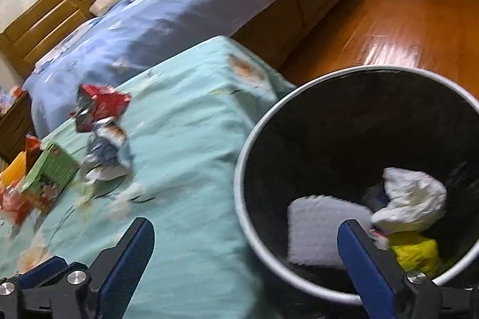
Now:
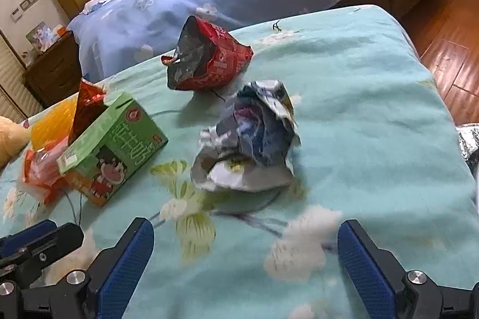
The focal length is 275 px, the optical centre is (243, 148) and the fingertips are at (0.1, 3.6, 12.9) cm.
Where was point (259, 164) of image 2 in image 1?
[109, 165]
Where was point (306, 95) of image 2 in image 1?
[146, 120]
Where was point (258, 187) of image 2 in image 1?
[110, 178]
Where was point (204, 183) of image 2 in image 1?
[87, 182]
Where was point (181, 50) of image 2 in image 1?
[80, 106]
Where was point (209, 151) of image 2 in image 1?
[86, 164]
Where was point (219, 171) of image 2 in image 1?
[91, 173]
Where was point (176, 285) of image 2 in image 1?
[76, 239]
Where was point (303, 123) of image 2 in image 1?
[139, 138]
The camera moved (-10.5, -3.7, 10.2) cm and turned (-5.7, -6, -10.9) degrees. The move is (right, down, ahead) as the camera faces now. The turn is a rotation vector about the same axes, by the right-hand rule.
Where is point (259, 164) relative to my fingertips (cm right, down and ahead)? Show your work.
Same point in image 1: (109, 165)
Lens distortion: too large to triangulate
Estimated depth: about 13.6 cm
Right of the camera = (x - centre x) * depth / focal length = (259 - 243) * 13.6 / 275 = 0.8 cm
Down from the camera = (y - centre y) * depth / focal length = (164 - 148) * 13.6 / 275 = 0.8 cm
Offset = (right, down, depth) - fingertips = (0.8, 0.8, 13.6) - (0.1, 3.6, 12.9) = (0.7, -2.8, 0.7) cm
Between the fingers? no
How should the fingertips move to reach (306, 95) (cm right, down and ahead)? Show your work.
Same point in image 1: (146, 120)
Lens distortion: small
Corrected for the turn = (146, 120) rotated by (5.7, 6, 10.9) degrees = (185, 78)
Disparity in x = 185 - 306 = -121 px
Pixels from centre = 185 - 243 = -58 px
Depth = (focal length * move right - pixels from centre * move ahead) / disparity = (275 * (-10.5) - (-58) * 10.2) / (-121) = (-2887.5 - (-591.6)) / (-121) = -2295.9 / (-121) = 19.0 cm
Right of the camera: about 4.5 cm
Down from the camera: about -3.8 cm
Offset = (right, down, depth) - fingertips = (4.5, -3.8, 19.0) - (0.1, 3.6, 12.9) = (4.4, -7.4, 6.1) cm
Between the fingers? no
